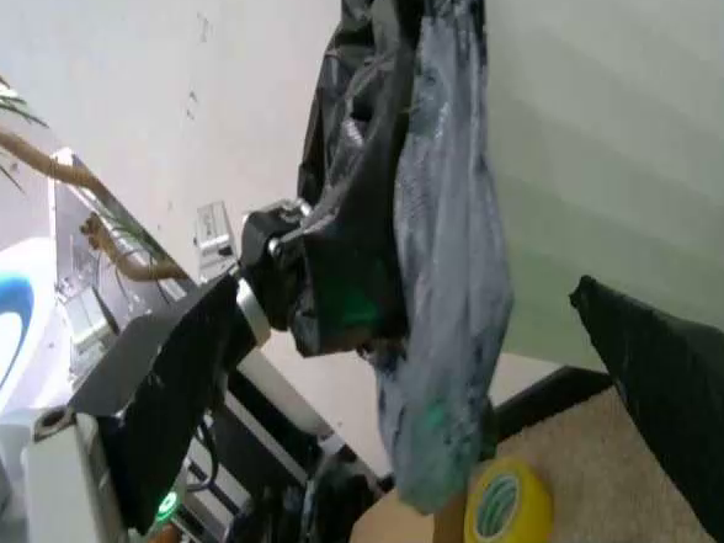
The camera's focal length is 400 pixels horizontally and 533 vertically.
Query: Of the two, the spot at (358,514) and the spot at (291,229), which one is farther back?
Result: The spot at (358,514)
Query: Of the two, the spot at (4,500) and the spot at (256,309), which one is farther back?
Result: The spot at (256,309)
Query: Of the two, the spot at (346,478) and the spot at (534,511), which one is farther back?
Result: The spot at (346,478)
Query: Would the spot at (367,386) be more than 54 centimeters from the camera in this shot? Yes or no?
Result: Yes
